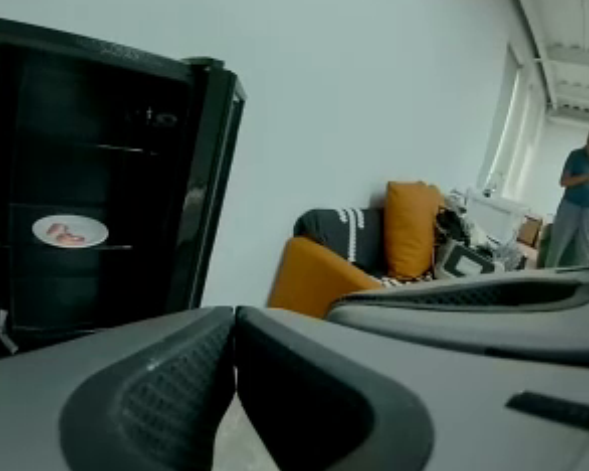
How far does the camera sit from the surface at (59,202)?
A: 1.33 meters
B: 0.63 meters
C: 0.91 meters
B
How far does the camera sit from the surface at (43,9)?
A: 0.41 meters
B: 0.78 meters
A
For this image, determine the depth of the surface at (350,186).
A: 2.80 meters
B: 0.74 meters
C: 1.44 meters
C
distance camera the surface at (459,89)
A: 3.67 meters
B: 1.86 meters
C: 2.61 meters
B
Report the depth value at the surface at (65,321).
A: 0.52 meters
B: 0.79 meters
B
Depth of the surface at (431,246) from the viewer?
A: 1.66 meters
B: 0.80 meters
A
The surface at (431,33) — depth?
A: 1.41 meters
B: 0.65 meters
A
